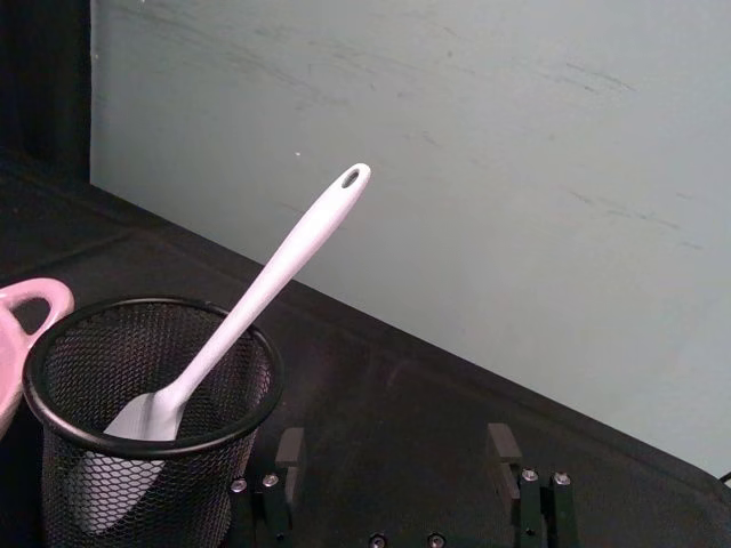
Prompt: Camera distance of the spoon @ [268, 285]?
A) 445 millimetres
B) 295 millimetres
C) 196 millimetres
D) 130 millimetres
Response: C

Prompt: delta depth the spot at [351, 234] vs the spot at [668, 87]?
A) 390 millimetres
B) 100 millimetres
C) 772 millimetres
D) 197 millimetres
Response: D

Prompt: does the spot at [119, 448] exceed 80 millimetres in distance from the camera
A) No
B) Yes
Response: B

